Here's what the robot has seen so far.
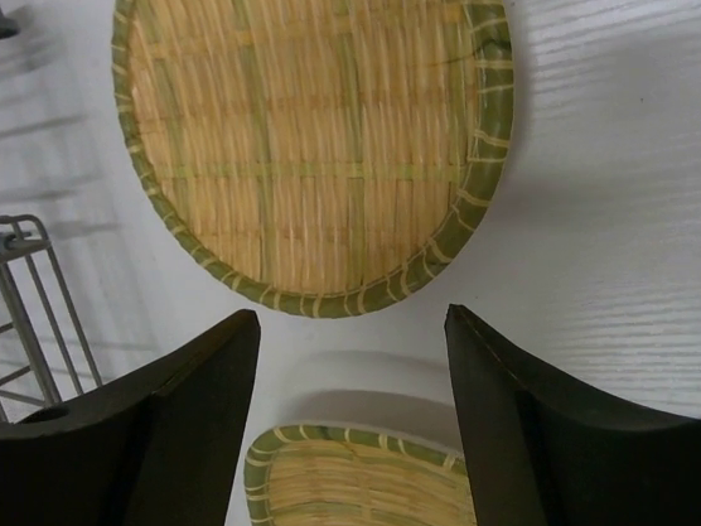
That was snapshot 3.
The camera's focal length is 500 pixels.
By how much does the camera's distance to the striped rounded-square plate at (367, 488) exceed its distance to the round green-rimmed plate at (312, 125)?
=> 5.5 cm.
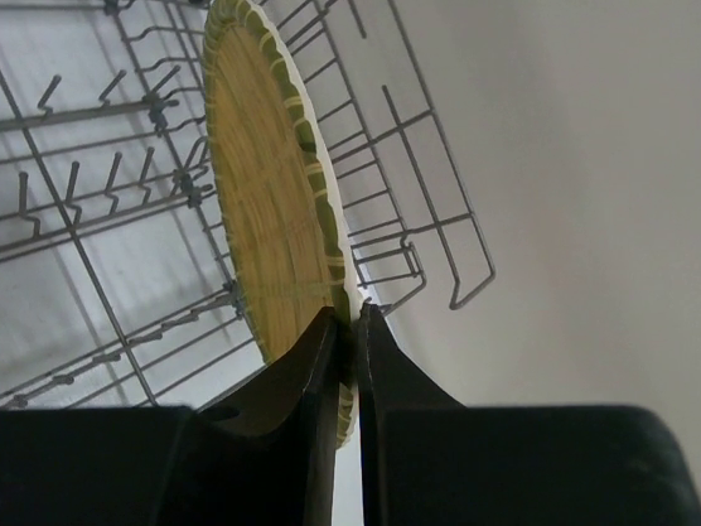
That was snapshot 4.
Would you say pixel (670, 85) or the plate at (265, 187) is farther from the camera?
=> Pixel (670, 85).
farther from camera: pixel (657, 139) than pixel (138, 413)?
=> Yes.
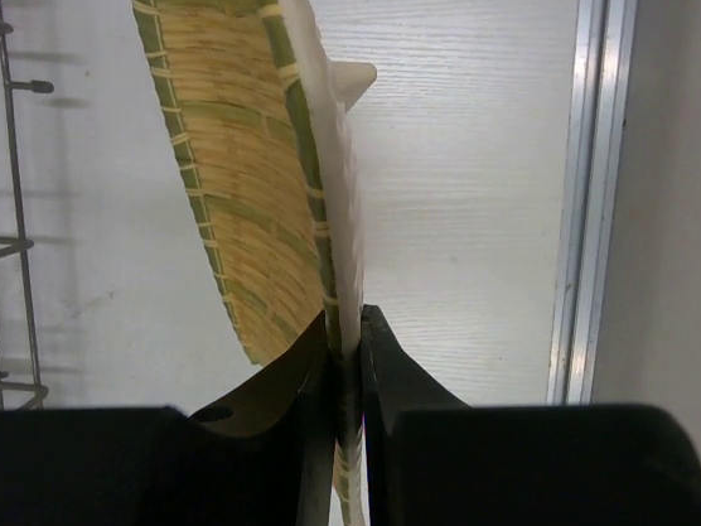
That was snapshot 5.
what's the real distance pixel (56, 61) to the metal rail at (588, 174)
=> 33.1 cm.
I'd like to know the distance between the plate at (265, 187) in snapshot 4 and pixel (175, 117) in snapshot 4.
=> 32.7 cm.
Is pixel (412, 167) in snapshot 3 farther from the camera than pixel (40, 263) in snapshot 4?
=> No.
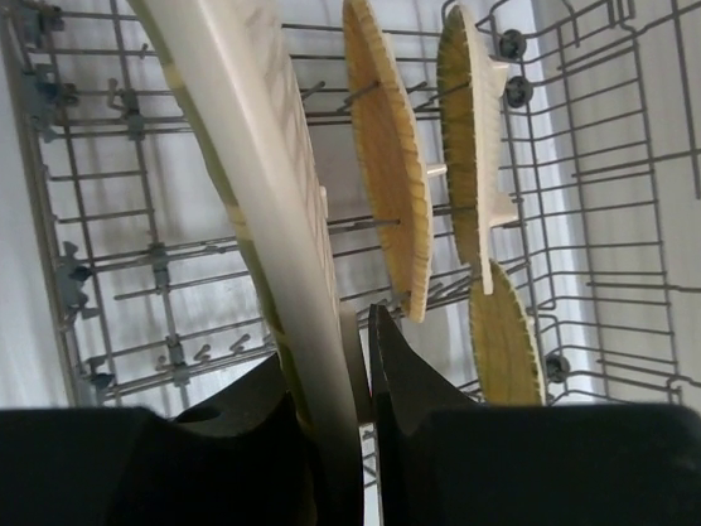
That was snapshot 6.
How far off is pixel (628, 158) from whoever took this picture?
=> 49.5 cm.
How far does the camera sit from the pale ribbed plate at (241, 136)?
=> 6.3 cm.
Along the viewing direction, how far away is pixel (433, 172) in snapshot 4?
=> 53.4 cm.
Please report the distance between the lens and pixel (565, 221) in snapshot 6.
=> 57.7 cm.
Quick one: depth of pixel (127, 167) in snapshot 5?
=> 30.6 cm.
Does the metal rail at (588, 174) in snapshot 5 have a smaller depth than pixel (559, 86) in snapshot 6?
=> Yes.
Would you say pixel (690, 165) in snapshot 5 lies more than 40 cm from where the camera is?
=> No.
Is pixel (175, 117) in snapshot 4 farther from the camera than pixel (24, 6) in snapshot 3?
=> Yes.
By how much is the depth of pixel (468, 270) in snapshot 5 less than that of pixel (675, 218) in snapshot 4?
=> 10.1 cm.
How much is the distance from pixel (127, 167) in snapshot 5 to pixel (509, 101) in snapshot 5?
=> 23.2 cm.
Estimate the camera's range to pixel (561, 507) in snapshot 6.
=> 2.9 cm.
